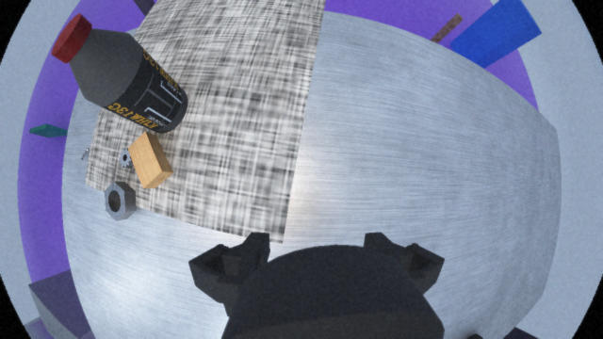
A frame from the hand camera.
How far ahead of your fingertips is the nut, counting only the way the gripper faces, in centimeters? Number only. 3.8
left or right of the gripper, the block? left
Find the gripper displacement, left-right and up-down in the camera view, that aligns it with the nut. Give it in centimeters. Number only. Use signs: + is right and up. [-22.9, 0.3]
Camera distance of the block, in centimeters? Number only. 15.3
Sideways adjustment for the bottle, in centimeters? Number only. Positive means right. -12.8
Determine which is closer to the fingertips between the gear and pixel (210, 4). gear
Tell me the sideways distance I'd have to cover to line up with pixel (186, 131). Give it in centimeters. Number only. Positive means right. -13.1
